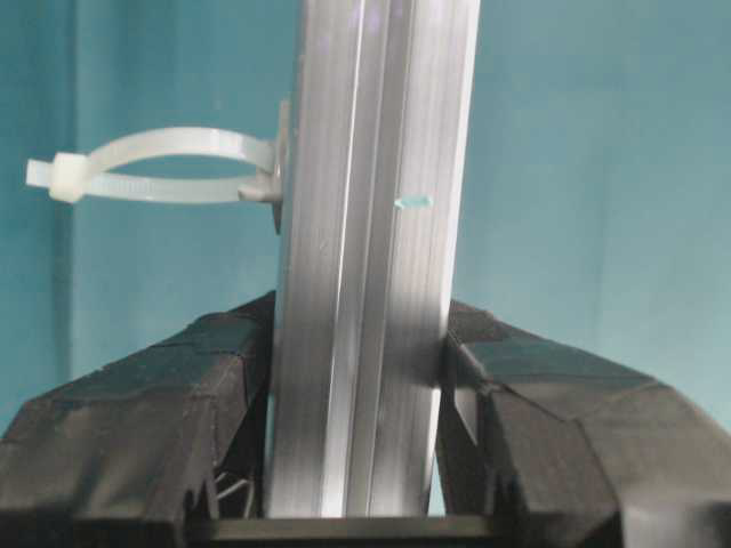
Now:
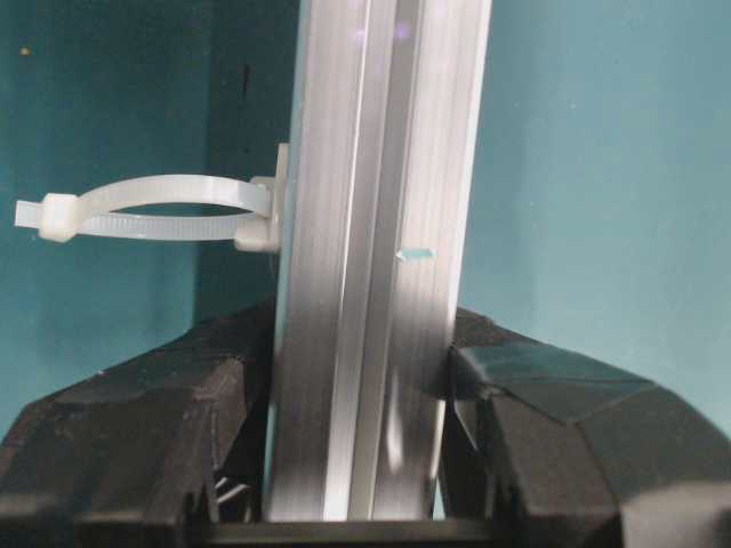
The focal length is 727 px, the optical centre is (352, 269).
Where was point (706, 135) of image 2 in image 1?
[489, 126]
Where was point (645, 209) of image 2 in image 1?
[466, 157]
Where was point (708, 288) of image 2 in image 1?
[493, 189]
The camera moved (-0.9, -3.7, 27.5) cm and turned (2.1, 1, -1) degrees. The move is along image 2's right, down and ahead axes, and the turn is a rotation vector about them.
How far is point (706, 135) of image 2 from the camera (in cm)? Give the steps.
In image 1: (489, 126)
Lens distortion: small
Without the rotation = (489, 126) rotated by (-2.1, -1, 1) degrees = (477, 156)
Disparity in x = 477 - 706 = -229 px
Pixels from centre = 477 - 352 = 125 px
Depth = (focal length * move right - pixels from centre * move ahead) / disparity = (727 * (-0.9) - 125 * 27.5) / (-229) = (-654.3 - 3437.5) / (-229) = -4091.8 / (-229) = 17.9 cm
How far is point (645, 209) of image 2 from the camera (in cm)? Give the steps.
In image 1: (466, 157)
Lens distortion: small
Without the rotation = (466, 157) rotated by (-2.1, -1, 1) degrees = (454, 186)
Disparity in x = 454 - 645 = -191 px
Pixels from centre = 454 - 352 = 102 px
Depth = (focal length * move right - pixels from centre * move ahead) / disparity = (727 * (-0.9) - 102 * 27.5) / (-191) = (-654.3 - 2805) / (-191) = -3459.3 / (-191) = 18.1 cm
